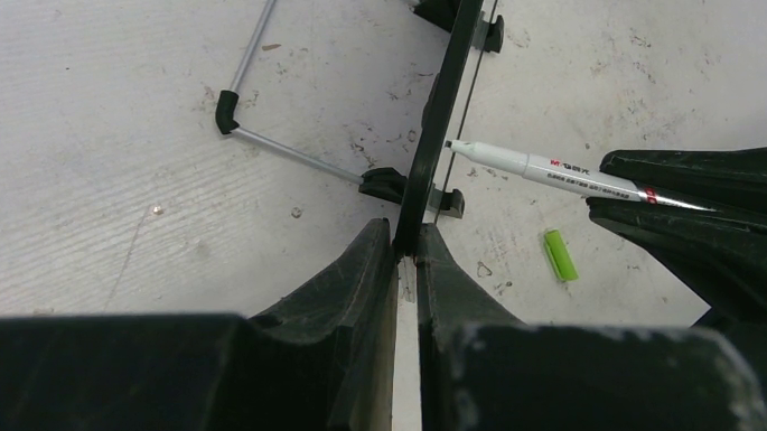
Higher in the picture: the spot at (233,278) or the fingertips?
The fingertips
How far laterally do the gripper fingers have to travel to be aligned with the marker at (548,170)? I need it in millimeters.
Right: 51 mm
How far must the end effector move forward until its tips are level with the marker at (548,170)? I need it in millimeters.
About 35 mm
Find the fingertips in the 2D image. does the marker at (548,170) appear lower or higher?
Higher
